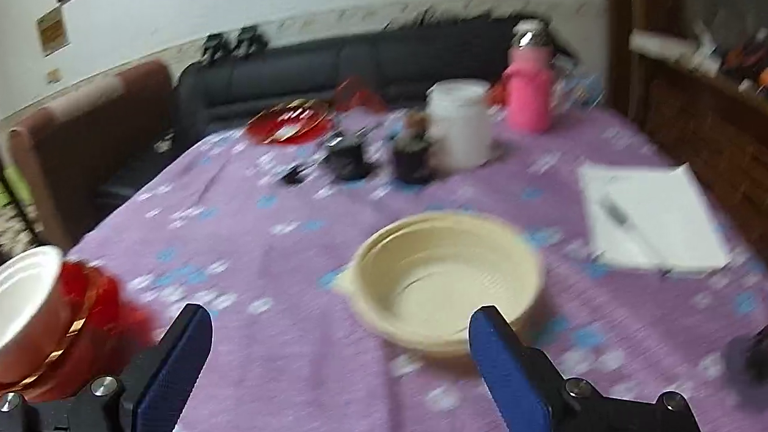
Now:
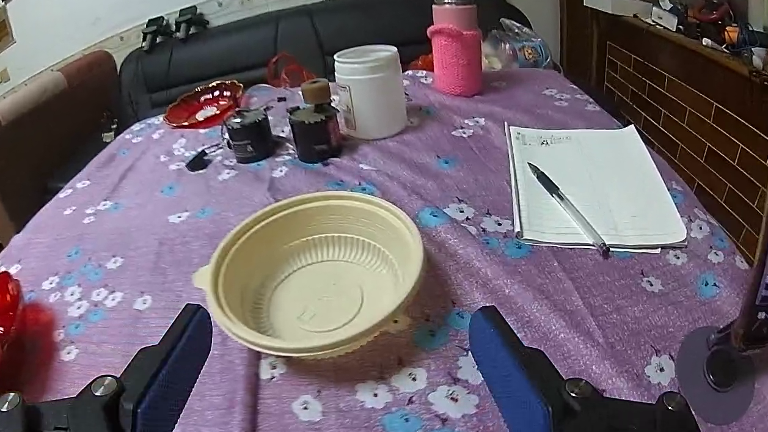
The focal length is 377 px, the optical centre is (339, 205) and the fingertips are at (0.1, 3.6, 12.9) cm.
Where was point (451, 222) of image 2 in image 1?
[544, 245]
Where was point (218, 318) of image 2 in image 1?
[367, 319]
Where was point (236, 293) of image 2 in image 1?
[374, 297]
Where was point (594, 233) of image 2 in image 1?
[657, 258]
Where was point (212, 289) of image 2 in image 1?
[358, 294]
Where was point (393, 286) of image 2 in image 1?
[513, 296]
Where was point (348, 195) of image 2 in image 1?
[462, 218]
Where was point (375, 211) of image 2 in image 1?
[488, 232]
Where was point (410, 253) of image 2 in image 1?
[528, 269]
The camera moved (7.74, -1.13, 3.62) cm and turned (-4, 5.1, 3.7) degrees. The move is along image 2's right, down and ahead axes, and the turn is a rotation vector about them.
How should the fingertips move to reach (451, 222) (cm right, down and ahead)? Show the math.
Same point in image 1: (544, 245)
Lens distortion: too large to triangulate
Depth ≈ 29.5 cm
Right of the camera ≈ 9.1 cm
Down from the camera ≈ 1.4 cm
From the fingertips = (right, down, depth) - fingertips = (9.1, 1.4, 29.5) - (0.1, 3.6, 12.9) = (9.0, -2.2, 16.6) cm
Is that point where the fingertips would close? no
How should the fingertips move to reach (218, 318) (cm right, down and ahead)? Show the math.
Same point in image 1: (367, 319)
Lens distortion: too large to triangulate
Depth ≈ 21.4 cm
Right of the camera ≈ -7.4 cm
Down from the camera ≈ 6.9 cm
From the fingertips = (right, down, depth) - fingertips = (-7.4, 6.9, 21.4) - (0.1, 3.6, 12.9) = (-7.5, 3.3, 8.5) cm
Is that point where the fingertips would close? no
